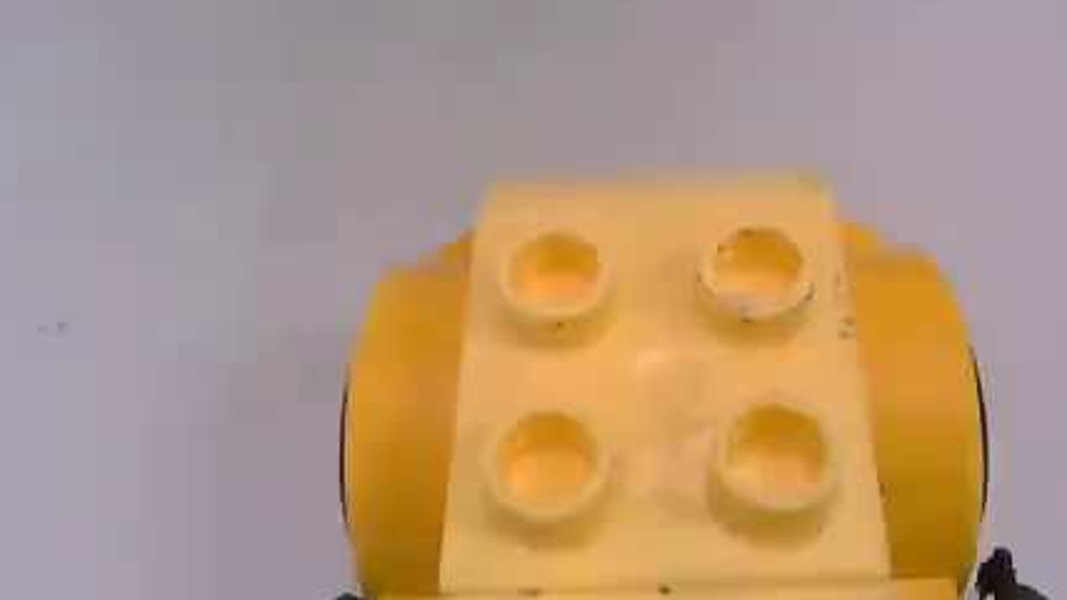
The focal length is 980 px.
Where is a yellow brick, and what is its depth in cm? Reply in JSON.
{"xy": [665, 406], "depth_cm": 6.9}
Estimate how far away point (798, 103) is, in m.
0.15
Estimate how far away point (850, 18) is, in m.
0.16
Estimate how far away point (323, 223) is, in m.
0.15
